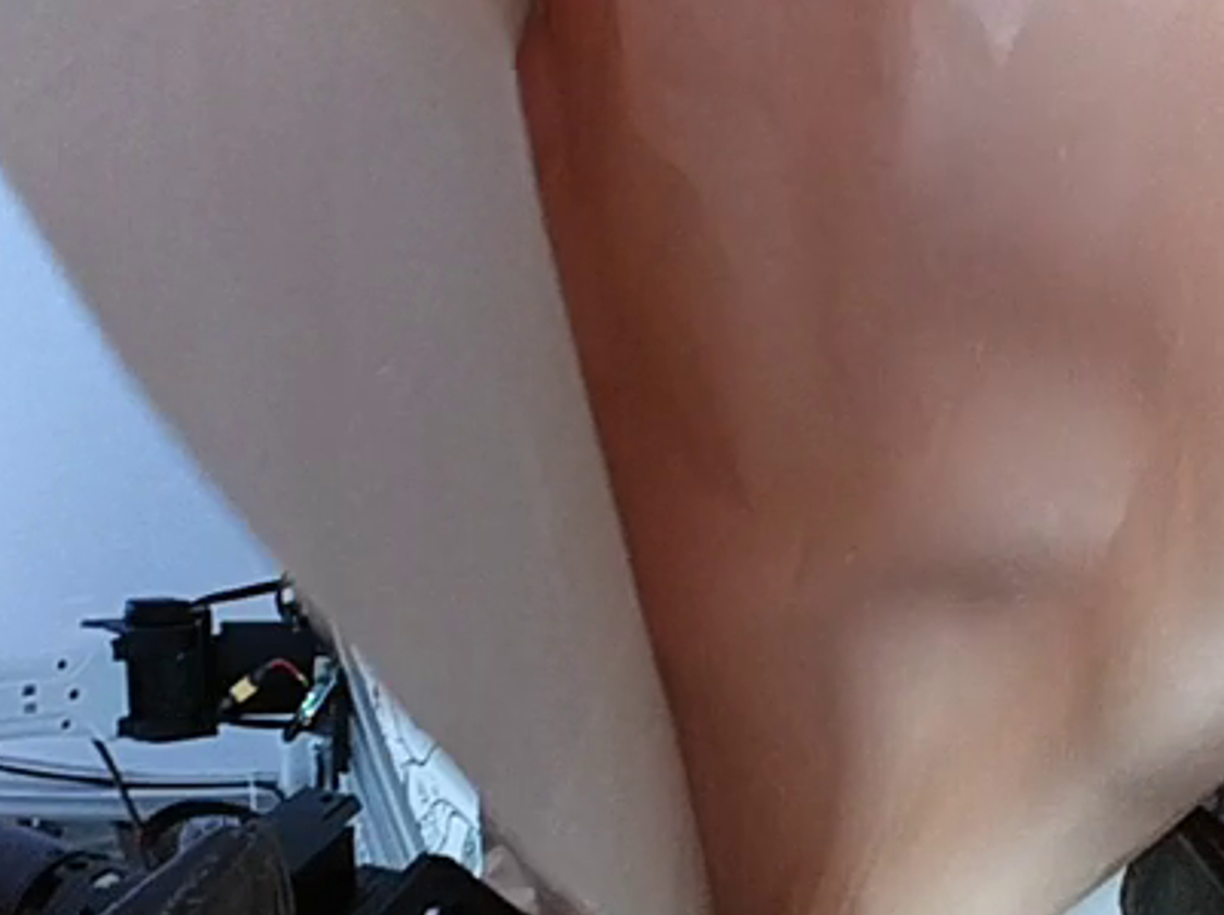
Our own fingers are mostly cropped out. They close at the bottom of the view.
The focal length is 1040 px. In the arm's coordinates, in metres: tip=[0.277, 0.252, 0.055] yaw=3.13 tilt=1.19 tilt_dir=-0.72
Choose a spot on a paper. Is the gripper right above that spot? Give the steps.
Paper: pixel (932, 242)
Where the gripper would land: (995, 827)
Gap right in the picture ≈ -0.001 m
Gap up in the picture ≈ 0.071 m
Picture right, in the arm's axes = (cos(yaw), sin(yaw)) = (cos(3.13), sin(3.13)) = (-1.000, 0.012)
Picture up, in the arm's axes = (-sin(yaw), cos(yaw)) = (-0.012, -1.000)
Move = gap right × picture right + gap up × picture up = -0.001 × (-1.000, 0.012) + 0.071 × (-0.012, -1.000) = (0.000, -0.071) m
Goal = tip + move = (0.277, 0.252) + (0.000, -0.071) = (0.277, 0.181) m
Distance to move = √(0.000² + (-0.071)²) = 0.071 m
Lined up (within 0.02 m)? 0.071 ≥ 0.02, so no
